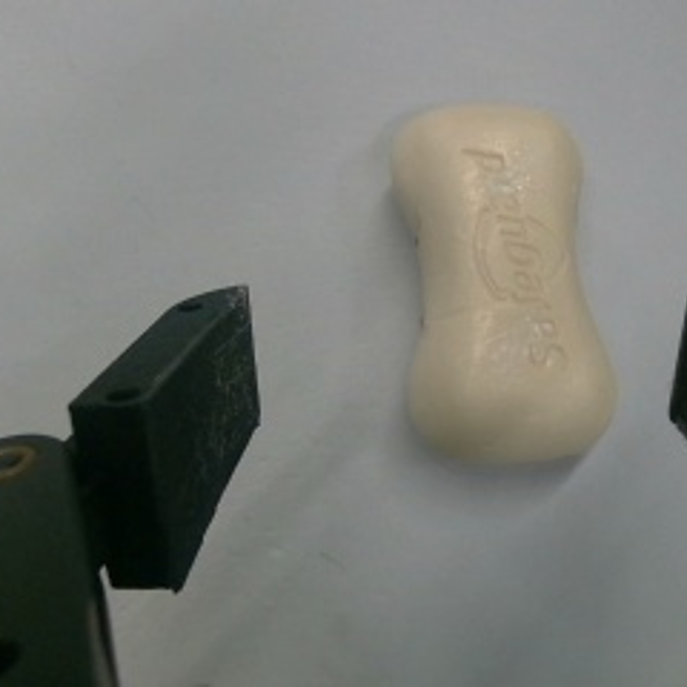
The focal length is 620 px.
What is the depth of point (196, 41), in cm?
18.3
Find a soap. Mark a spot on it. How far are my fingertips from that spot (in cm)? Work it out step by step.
Where the fingertips would meet: pixel (454, 316), depth ≈ 10.8 cm
Soap: pixel (505, 287), depth ≈ 14.5 cm
Forward = object depth − fingertip depth = 14.5 − 10.8 = 3.7 cm
Right of the fingertips ≈ 1.4 cm
Down from the fingertips ≈ -0.8 cm
Distance = √(forward² + right² + down²) = √(3.7² + 1.4² + (-0.8)²) = 4.0 cm
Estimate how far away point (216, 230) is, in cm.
17.2
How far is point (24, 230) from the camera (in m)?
0.17
